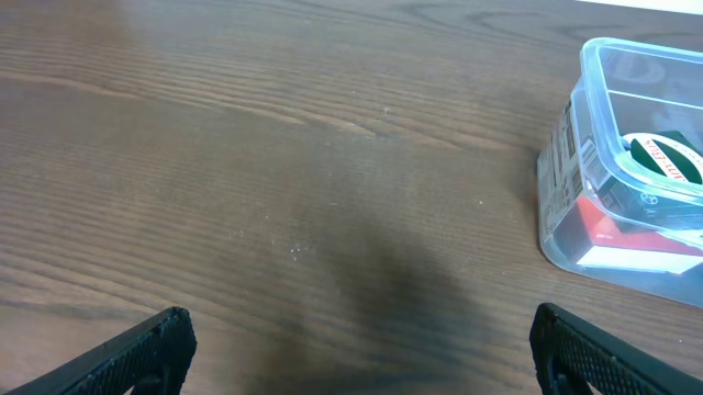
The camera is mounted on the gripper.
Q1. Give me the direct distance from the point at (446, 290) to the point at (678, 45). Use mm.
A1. About 463 millimeters.

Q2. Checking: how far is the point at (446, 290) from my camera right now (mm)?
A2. About 224 millimeters.

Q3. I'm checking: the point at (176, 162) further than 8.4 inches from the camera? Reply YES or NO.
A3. YES.

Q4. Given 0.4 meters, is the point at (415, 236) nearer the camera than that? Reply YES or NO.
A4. YES.

